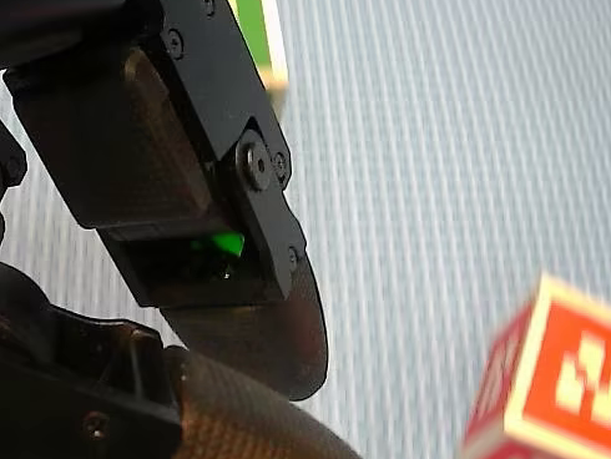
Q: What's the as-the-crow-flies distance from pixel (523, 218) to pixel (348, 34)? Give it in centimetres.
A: Approximately 7.2 cm
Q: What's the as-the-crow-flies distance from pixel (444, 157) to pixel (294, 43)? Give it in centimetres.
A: Approximately 5.3 cm
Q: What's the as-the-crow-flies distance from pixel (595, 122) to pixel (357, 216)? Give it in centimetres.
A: Approximately 8.6 cm
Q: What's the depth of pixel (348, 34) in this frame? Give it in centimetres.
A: Approximately 23.6 cm
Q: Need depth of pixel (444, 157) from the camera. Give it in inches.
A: Approximately 8.7 in
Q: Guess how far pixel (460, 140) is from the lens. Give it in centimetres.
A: Approximately 22.4 cm
